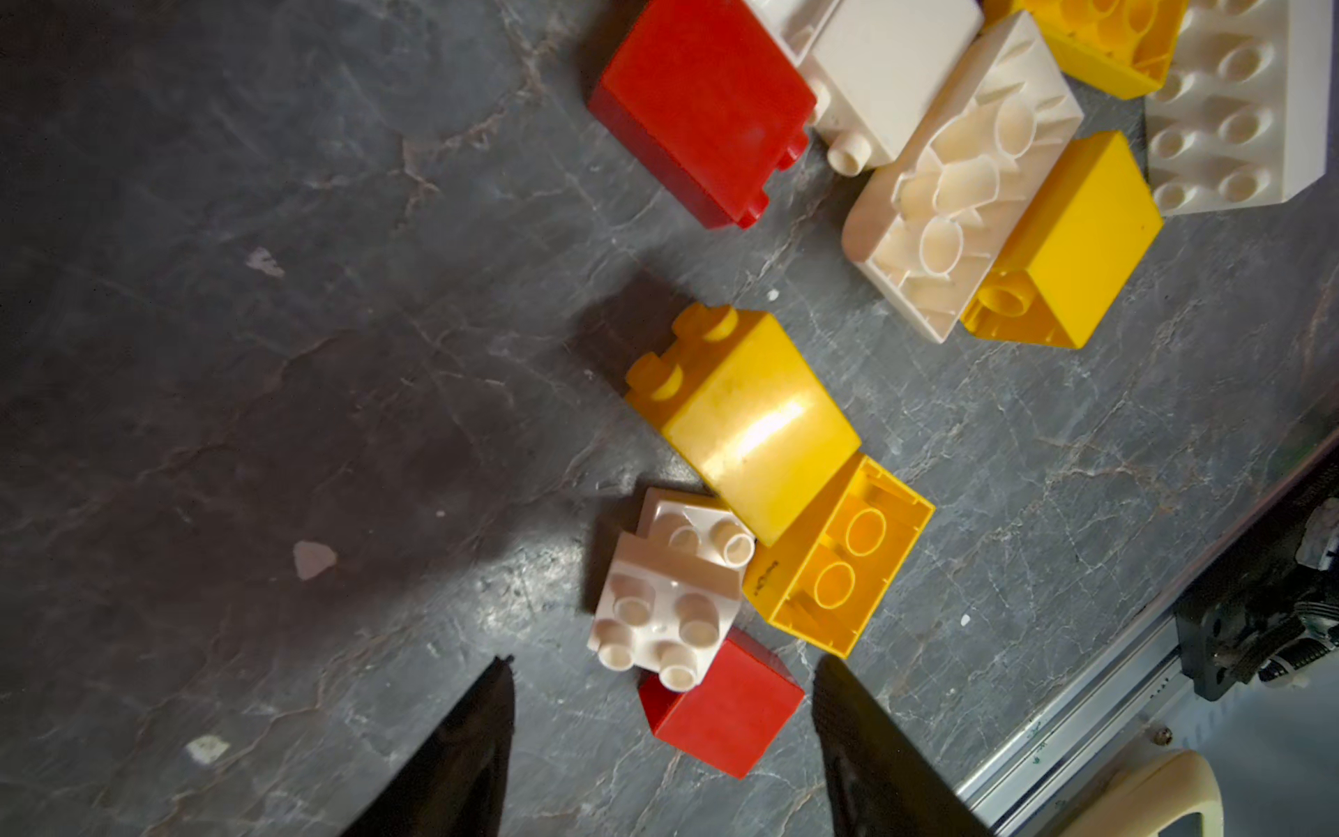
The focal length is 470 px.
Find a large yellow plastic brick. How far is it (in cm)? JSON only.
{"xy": [732, 396], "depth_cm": 9.5}
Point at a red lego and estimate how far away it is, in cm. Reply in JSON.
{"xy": [704, 100], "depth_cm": 9.7}
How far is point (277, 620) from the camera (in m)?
0.11
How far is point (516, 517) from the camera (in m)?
0.12
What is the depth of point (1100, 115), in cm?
14.9
